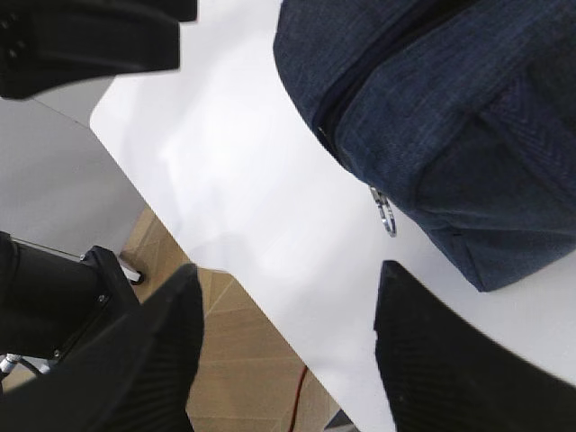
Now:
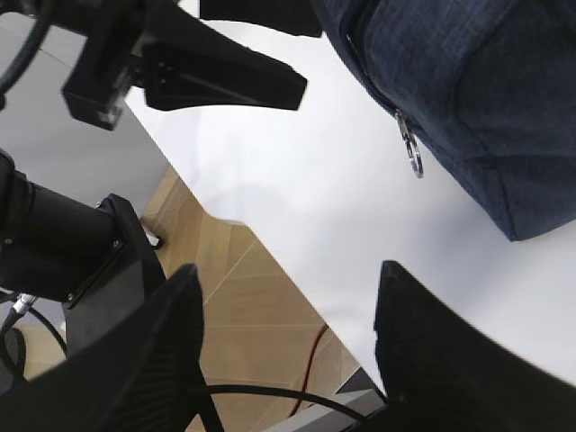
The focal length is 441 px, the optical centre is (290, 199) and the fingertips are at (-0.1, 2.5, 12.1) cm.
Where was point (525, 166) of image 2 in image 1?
[484, 235]
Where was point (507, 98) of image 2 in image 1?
[460, 197]
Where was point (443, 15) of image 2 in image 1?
[401, 131]
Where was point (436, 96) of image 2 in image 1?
[400, 195]
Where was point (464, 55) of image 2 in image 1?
[420, 167]
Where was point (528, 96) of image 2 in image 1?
[479, 196]
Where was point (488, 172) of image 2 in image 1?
[454, 238]
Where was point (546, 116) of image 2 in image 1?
[495, 208]
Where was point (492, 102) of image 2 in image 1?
[448, 200]
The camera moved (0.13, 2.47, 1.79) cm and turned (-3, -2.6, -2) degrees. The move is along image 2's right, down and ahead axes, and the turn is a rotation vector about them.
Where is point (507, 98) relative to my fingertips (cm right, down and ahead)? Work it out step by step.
In image 1: (460, 197)
Lens distortion: small
Without the rotation = (460, 197) rotated by (3, 2.6, 2) degrees = (484, 180)
Parallax in y = 180 - 98 = 82 px
Pixels from centre = 180 - 199 = -19 px
Depth = (focal length * move down - pixels from centre * move ahead) / parallax = (441 * 2.47 - (-19) * 1.79) / 82 = (1089.27 - (-34.01)) / 82 = 1123.28 / 82 = 13.7 cm
Right of the camera = (x - centre x) * depth / focal length = (507 - 290) * 13.7 / 441 = 6.7 cm
Down from the camera = (y - centre y) * depth / focal length = (98 - 199) * 13.7 / 441 = -3.1 cm
From the fingertips = (right, down, depth) - fingertips = (6.7, -3.1, 13.7) - (-0.1, 2.5, 12.1) = (6.8, -5.6, 1.6) cm
Between the fingers? no
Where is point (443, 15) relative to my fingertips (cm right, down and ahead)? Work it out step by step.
In image 1: (401, 131)
Lens distortion: small
Without the rotation = (401, 131) rotated by (3, 2.6, 2) degrees = (426, 110)
Parallax in y = 110 - 15 = 95 px
Pixels from centre = 110 - 199 = -89 px
Depth = (focal length * move down - pixels from centre * move ahead) / parallax = (441 * 2.47 - (-89) * 1.79) / 95 = (1089.27 - (-159.31)) / 95 = 1248.58 / 95 = 13.1 cm
Right of the camera = (x - centre x) * depth / focal length = (443 - 290) * 13.1 / 441 = 4.5 cm
Down from the camera = (y - centre y) * depth / focal length = (15 - 199) * 13.1 / 441 = -5.5 cm
From the fingertips = (right, down, depth) - fingertips = (4.5, -5.5, 13.1) - (-0.1, 2.5, 12.1) = (4.6, -8.0, 1.0) cm
Between the fingers? no
